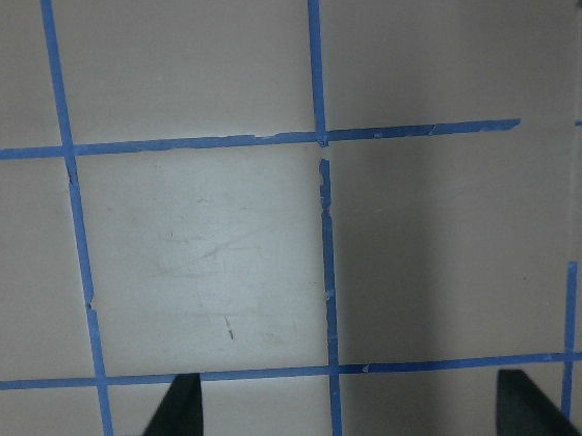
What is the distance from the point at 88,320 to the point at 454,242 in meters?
0.376

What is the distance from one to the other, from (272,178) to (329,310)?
14.6cm

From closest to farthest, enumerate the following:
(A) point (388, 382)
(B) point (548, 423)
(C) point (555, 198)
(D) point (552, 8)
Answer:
(B) point (548, 423)
(D) point (552, 8)
(C) point (555, 198)
(A) point (388, 382)

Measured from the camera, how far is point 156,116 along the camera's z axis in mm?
455

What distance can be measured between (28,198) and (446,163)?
40.4 centimetres

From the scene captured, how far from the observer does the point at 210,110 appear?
0.452m

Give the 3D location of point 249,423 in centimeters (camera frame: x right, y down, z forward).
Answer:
(-4.3, 21.8, 51.7)

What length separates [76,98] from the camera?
45.5 centimetres

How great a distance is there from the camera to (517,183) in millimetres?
455

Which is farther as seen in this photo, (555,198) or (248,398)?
(248,398)

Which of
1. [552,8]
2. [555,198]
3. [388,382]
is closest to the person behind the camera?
[552,8]

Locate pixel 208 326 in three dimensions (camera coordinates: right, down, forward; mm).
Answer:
(-84, 111, 497)

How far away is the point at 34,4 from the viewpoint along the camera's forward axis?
1.440 feet

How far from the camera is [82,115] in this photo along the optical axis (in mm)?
458

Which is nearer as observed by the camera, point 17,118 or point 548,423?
point 548,423

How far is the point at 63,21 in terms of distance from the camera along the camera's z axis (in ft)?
1.446

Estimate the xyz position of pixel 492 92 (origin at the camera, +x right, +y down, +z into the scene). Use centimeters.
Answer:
(18.7, -11.6, 43.9)

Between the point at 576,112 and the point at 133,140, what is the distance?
417 mm

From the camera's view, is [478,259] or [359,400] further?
[359,400]

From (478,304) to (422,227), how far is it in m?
0.100

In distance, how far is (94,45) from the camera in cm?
44.4

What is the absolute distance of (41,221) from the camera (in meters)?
0.480
